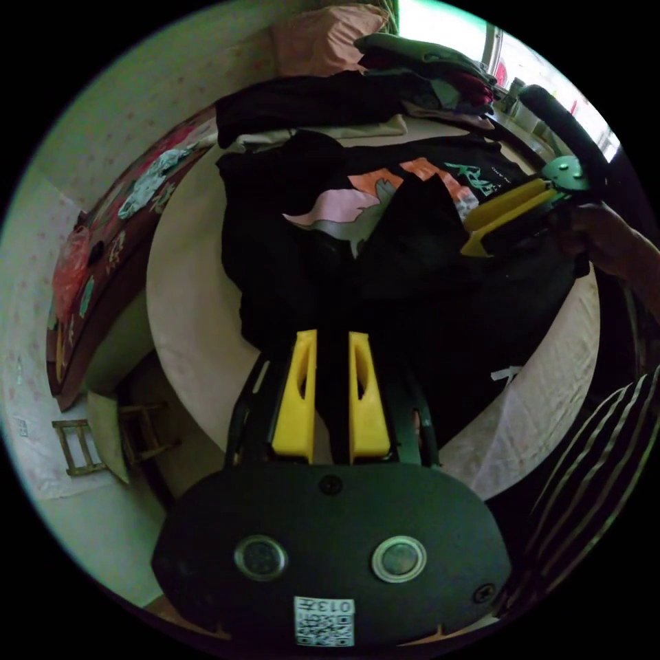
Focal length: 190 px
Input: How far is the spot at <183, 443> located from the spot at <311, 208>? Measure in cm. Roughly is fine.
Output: 139
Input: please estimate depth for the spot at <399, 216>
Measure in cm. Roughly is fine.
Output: 19
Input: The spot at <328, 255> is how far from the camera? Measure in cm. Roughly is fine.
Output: 18
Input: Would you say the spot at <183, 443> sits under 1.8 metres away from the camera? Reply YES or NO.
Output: YES.
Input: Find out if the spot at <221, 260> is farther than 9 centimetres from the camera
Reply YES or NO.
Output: YES.
